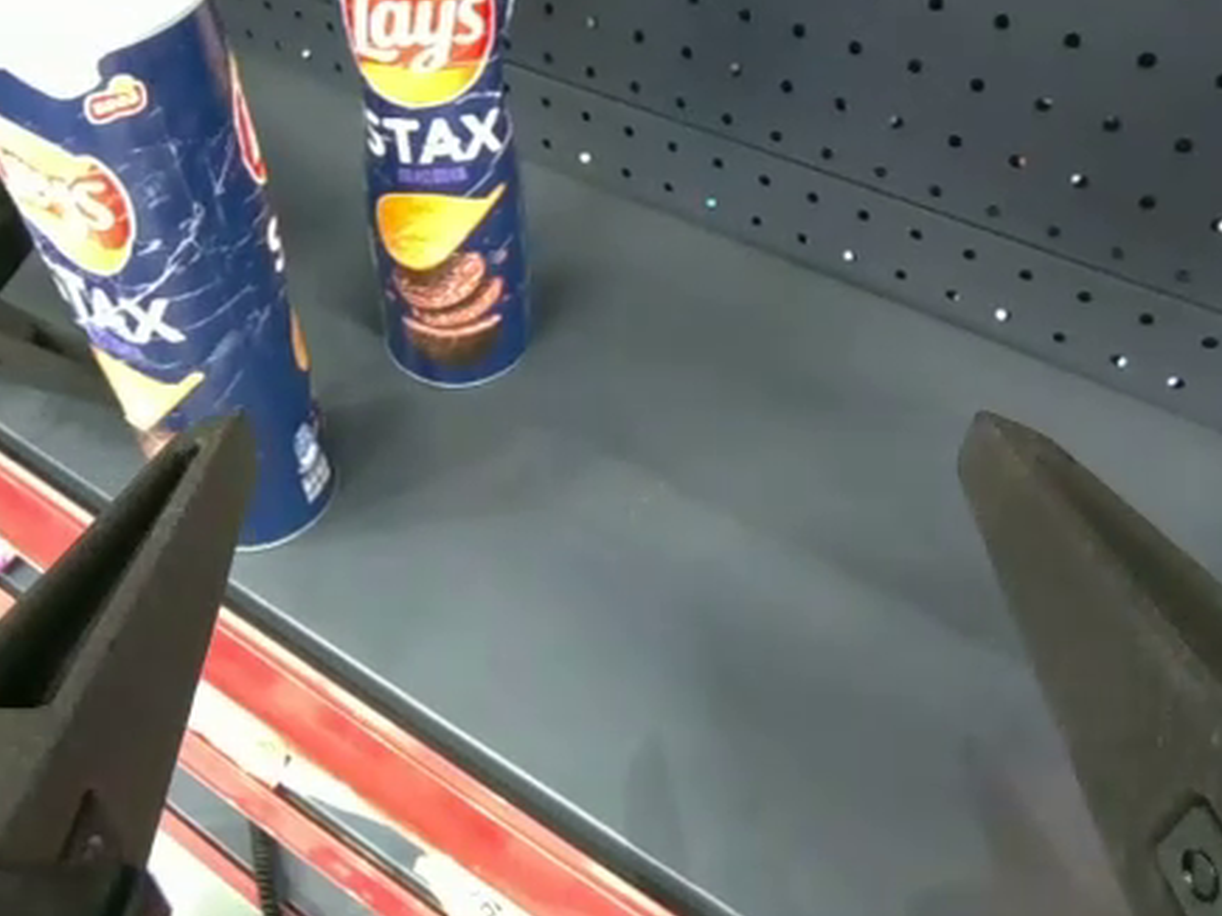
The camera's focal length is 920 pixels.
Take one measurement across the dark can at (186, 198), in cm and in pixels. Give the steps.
True span ≈ 6.3 cm
Edge pixels: (54, 274), (259, 157)
Span in the image = sqrt((259 - 54)^2 + (274 - 157)^2) = 236 px
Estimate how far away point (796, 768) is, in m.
0.300
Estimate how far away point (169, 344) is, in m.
0.260
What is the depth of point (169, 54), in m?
0.204
